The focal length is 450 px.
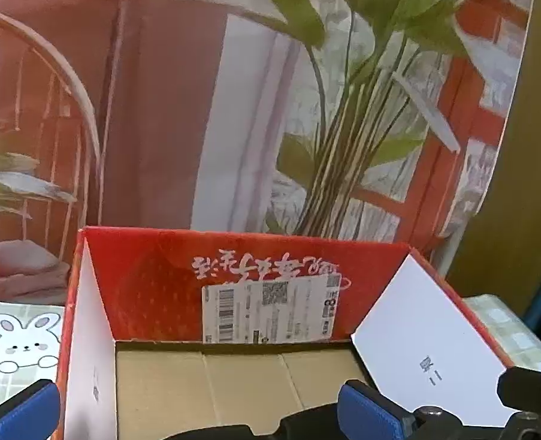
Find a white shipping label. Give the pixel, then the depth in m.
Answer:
(272, 307), 0.393 m

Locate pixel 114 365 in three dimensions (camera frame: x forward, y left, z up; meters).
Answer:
(0.339, 0.128, -0.119)

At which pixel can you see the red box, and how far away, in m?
(145,288), 0.350 m

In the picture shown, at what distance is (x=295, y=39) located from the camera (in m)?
0.448

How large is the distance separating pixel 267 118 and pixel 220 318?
0.738 ft

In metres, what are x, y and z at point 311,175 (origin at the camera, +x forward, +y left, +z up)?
(0.540, -0.050, 0.054)

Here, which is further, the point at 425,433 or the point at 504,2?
the point at 504,2

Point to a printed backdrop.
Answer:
[145,83]

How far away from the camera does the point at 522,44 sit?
48.8cm

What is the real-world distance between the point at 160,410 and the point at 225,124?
296 millimetres

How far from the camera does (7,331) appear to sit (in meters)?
0.361

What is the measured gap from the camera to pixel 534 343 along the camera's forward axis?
0.536 metres

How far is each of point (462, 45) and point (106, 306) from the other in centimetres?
49.1

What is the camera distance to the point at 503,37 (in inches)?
19.00

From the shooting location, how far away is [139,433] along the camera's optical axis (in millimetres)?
299

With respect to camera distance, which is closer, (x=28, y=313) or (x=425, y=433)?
(x=425, y=433)

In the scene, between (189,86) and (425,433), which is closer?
(425,433)

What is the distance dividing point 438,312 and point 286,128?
0.851 ft

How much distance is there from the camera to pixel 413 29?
18.44 inches

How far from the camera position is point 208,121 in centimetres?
46.3
